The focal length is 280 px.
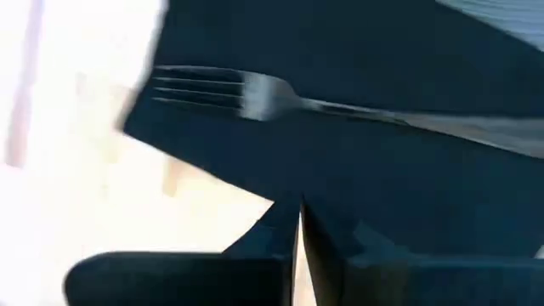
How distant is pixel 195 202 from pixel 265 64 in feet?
0.319

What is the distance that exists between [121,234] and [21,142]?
94mm

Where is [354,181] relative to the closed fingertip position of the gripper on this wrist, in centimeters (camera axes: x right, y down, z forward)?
(3.4, -0.5, 4.5)

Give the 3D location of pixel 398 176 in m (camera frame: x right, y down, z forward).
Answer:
(0.068, 0.011, 0.150)

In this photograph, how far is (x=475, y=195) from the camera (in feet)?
0.483

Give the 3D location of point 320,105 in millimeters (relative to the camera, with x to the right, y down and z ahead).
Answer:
(25, -28, 151)

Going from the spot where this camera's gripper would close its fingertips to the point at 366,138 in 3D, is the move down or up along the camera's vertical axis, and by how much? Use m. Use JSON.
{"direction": "up", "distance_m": 0.029}

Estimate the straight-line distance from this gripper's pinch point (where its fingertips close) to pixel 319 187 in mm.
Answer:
50

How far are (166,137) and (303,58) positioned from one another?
0.093 metres

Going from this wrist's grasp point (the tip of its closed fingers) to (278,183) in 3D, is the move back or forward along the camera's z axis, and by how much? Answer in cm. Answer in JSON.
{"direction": "forward", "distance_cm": 5.0}

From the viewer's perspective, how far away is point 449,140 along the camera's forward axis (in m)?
0.145

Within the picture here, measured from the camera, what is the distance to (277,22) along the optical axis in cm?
14.7

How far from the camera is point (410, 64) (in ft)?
0.469

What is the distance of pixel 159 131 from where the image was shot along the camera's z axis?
0.166 metres

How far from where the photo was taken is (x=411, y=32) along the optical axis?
0.462 ft

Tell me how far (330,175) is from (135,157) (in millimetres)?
125

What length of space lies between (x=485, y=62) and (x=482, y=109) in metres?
0.024

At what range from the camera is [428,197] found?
150 mm

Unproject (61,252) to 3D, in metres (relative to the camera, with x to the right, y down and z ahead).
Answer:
(-0.157, 0.071, 0.200)

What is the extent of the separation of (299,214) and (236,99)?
0.300ft

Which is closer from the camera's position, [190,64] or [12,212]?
[190,64]

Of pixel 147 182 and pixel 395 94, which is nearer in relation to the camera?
pixel 395 94

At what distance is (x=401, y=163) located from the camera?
0.488ft

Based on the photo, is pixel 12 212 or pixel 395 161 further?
pixel 12 212

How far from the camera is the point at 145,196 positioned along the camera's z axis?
0.601 ft
